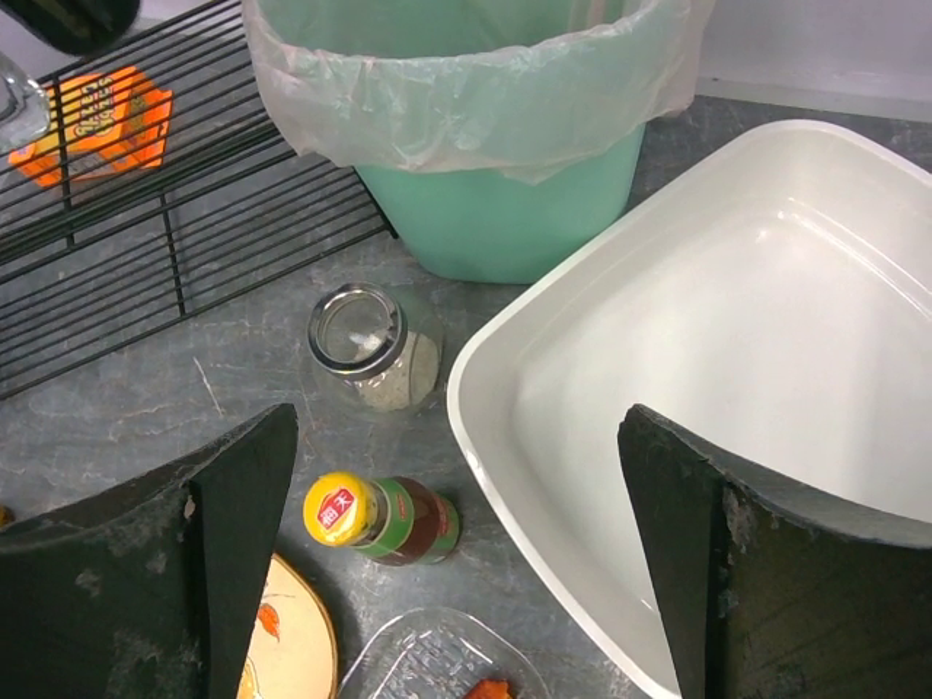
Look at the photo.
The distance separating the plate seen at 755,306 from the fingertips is 0.38 metres.
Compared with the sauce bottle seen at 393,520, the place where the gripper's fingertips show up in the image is higher.
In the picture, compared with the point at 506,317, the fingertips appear lower.
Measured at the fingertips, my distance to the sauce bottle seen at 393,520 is 0.16 metres.
